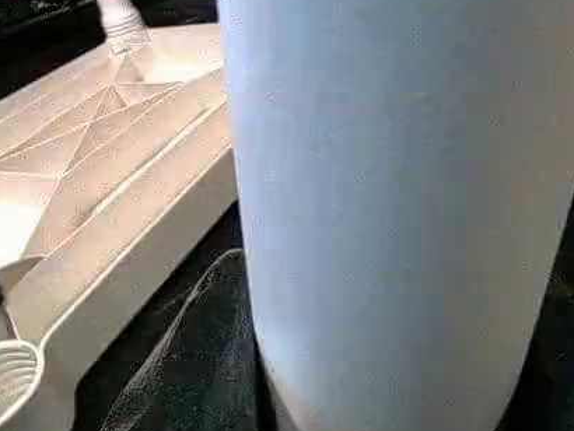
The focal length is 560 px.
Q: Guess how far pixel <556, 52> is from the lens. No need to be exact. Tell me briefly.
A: I'd estimate 0.05 m.
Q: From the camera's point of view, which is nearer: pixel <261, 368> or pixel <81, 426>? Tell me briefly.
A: Pixel <261, 368> is in front.
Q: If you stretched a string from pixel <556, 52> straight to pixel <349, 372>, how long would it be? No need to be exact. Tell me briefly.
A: Close to 0.04 m.
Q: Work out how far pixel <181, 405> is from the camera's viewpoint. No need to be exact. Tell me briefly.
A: Estimated at 0.06 m.
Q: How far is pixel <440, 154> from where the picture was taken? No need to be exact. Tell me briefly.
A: About 0.05 m from the camera.
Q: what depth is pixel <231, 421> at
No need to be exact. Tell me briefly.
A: Estimated at 0.06 m.
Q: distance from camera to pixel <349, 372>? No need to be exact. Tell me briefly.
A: Its depth is about 0.06 m.
